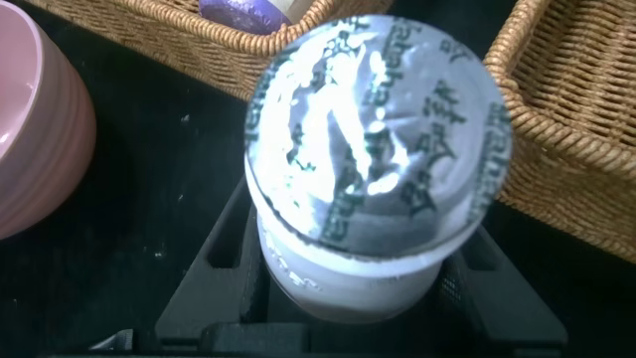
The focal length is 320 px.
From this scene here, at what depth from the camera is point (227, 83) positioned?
7.62 inches

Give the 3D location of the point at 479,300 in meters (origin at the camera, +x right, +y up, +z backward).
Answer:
(0.037, -0.026, -0.072)

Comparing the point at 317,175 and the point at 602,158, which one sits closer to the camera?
the point at 317,175

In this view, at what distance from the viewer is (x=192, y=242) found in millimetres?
190

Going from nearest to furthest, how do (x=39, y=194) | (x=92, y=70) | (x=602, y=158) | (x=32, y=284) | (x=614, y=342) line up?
1. (x=602, y=158)
2. (x=614, y=342)
3. (x=39, y=194)
4. (x=32, y=284)
5. (x=92, y=70)

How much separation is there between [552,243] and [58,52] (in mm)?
272

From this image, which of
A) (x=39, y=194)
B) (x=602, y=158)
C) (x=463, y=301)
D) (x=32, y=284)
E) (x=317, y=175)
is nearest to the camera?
(x=317, y=175)

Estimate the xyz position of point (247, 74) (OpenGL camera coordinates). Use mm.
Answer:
(-35, 55, -164)

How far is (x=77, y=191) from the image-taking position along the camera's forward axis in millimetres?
216

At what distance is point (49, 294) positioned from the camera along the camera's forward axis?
0.643 ft

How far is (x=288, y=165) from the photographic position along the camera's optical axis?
2.15 inches

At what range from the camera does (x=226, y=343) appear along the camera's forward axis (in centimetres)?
6.2

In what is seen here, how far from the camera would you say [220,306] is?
0.070m

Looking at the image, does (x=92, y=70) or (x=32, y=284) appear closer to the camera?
(x=32, y=284)

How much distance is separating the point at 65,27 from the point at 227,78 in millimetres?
196

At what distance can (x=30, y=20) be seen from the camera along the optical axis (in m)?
0.172

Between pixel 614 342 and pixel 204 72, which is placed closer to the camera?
pixel 614 342

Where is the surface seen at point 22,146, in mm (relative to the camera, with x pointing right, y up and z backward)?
(-134, 16, -146)

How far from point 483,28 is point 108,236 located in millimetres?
265

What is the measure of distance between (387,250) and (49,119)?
0.180 meters

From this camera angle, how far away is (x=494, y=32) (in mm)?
192

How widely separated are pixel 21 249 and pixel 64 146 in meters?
0.097

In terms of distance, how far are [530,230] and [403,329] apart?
3.12 inches
